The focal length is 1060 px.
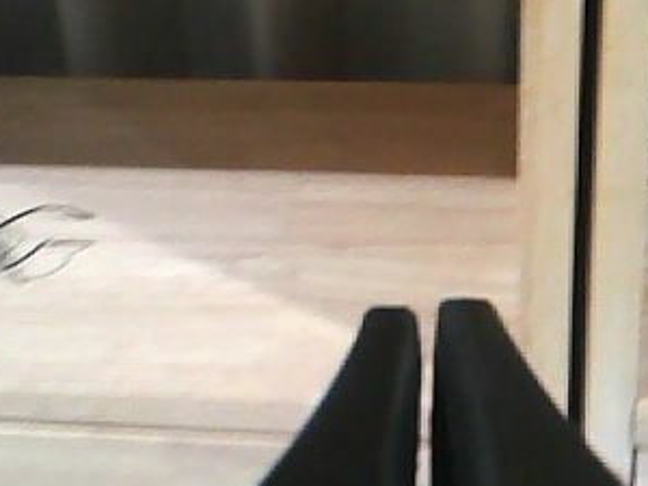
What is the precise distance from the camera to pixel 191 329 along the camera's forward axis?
0.446m

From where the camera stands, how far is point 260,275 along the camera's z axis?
1.560ft

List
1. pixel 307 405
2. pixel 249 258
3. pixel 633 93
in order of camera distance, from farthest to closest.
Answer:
pixel 249 258
pixel 307 405
pixel 633 93

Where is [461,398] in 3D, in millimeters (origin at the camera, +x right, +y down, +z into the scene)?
(12, 14, 97)

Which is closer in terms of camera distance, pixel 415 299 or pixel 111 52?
pixel 415 299

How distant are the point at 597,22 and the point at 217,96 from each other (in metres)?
0.370

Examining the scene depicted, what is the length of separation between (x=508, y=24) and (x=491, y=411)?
2.102 feet

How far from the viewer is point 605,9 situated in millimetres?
314

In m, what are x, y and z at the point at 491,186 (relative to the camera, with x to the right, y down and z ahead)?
(0.083, -0.027, 0.533)

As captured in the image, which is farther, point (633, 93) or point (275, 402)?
point (275, 402)

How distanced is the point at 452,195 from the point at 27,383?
213mm

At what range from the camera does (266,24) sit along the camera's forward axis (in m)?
0.727

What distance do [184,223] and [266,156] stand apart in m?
0.080

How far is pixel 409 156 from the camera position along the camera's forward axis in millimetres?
571

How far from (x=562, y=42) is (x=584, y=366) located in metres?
0.128

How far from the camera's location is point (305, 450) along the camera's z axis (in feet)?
0.296

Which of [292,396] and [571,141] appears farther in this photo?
[292,396]

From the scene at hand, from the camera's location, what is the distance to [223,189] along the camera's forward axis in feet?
1.802

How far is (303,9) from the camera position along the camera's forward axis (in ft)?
2.366

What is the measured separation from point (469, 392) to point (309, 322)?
0.346 metres

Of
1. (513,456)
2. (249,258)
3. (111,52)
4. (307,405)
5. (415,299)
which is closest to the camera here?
(513,456)

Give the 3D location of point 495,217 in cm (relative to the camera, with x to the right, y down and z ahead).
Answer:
(8.1, -1.2, 50.4)

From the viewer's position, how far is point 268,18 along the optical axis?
725 mm
